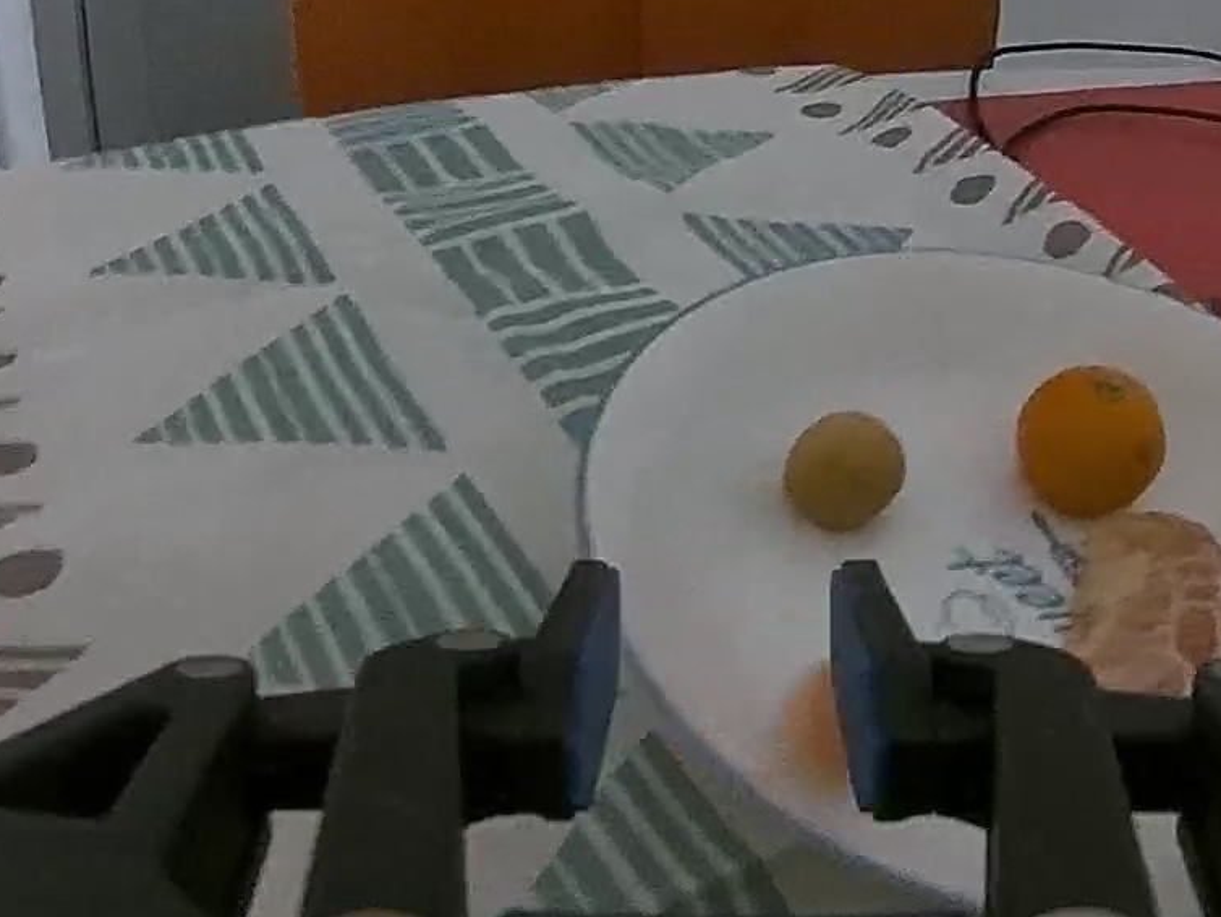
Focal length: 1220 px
Q1. Does nudging the tangerine seen at [1089, 439] on its left side, as the camera sees it, move it farther or closer, relative to the brown longan seen at [842, 467]?
A1. farther

Q2. To stop the brown longan seen at [842, 467] from being pushed sideways into the tangerine seen at [1089, 439], which side of the brown longan seen at [842, 467] should a stopper go on, right or left, as the camera sees it?
A2. right

